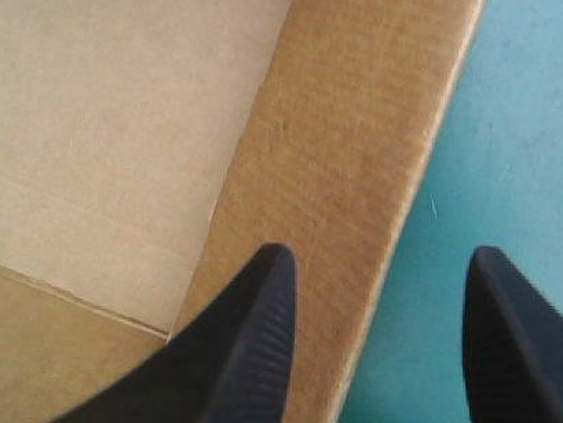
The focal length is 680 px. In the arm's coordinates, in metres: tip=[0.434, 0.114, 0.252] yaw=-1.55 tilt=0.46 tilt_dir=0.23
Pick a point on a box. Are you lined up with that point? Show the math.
Box: pixel (203, 19)
Going straight down, the gripper lands at: (412, 224)
Error right in the image ≈ -0.092 m
Error up in the image ≈ 0.086 m
Image right, in the arm's axes = (cos(yaw), sin(yaw)) = (cos(-1.55), sin(-1.55)) = (0.021, -1.000)
Image up, in the arm's axes = (-sin(yaw), cos(yaw)) = (1.000, 0.021)
Move = error right × image right + error up × image up = -0.092 × (0.021, -1.000) + 0.086 × (1.000, 0.021) = (0.084, 0.094) m
Goal = tip + move = (0.434, 0.114) + (0.084, 0.094) = (0.518, 0.208) m
Length of the move = √(0.084² + 0.094²) = 0.126 m
Lined up (within 0.02 m)? 0.126 ≥ 0.02, so no
